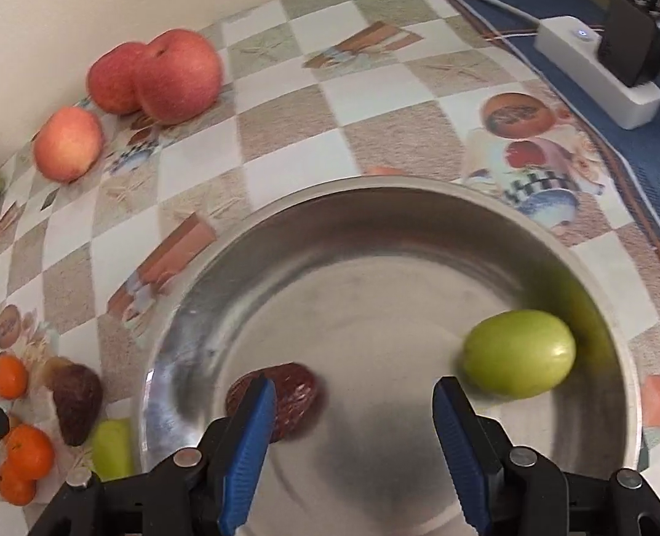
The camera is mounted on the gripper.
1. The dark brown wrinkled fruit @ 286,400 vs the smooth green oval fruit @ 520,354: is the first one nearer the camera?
No
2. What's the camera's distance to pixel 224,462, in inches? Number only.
2.9
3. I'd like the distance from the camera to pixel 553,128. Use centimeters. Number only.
20.0
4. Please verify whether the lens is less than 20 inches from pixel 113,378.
Yes
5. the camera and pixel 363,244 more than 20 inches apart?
No
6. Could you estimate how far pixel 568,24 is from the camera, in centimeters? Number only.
22.2
